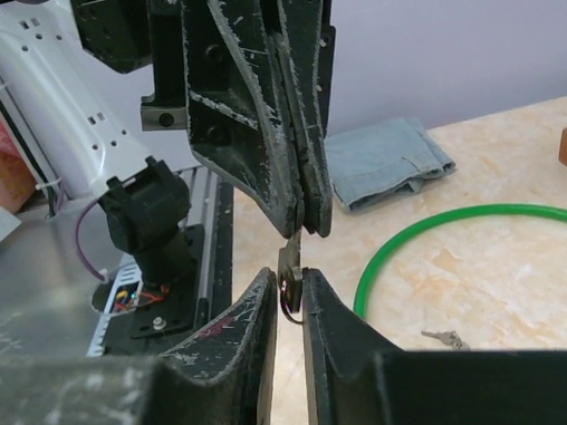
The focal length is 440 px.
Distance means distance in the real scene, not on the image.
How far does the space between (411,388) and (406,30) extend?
77.3 cm

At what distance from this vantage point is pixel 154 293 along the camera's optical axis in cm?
52.4

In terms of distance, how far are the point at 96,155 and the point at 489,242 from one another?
43.0cm

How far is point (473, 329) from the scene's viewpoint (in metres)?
0.391

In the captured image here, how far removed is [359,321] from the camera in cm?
9.5

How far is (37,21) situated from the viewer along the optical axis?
0.430 meters

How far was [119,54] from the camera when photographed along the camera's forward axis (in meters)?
0.272

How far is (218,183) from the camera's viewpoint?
2.471ft

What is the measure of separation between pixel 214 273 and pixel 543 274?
0.368 meters

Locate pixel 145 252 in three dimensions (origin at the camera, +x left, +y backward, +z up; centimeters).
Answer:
(15.6, -50.4, -4.6)

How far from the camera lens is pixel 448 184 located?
591mm

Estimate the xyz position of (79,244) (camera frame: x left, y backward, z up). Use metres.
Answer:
(0.313, -0.685, -0.050)

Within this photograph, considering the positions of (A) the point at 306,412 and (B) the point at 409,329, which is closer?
(A) the point at 306,412

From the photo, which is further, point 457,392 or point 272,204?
point 272,204

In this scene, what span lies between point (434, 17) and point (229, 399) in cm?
77.9

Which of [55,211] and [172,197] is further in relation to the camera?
[55,211]

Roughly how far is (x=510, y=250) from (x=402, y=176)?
0.560 ft

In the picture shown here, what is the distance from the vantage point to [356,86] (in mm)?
758

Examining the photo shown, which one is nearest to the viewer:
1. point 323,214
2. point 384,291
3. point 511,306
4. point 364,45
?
point 323,214

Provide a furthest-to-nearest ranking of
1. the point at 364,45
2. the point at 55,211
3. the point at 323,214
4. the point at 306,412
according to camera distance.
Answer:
1. the point at 55,211
2. the point at 364,45
3. the point at 306,412
4. the point at 323,214

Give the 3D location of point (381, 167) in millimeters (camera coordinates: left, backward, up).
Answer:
(-136, -604, 62)

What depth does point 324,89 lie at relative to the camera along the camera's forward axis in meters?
0.186

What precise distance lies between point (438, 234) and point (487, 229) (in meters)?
0.056
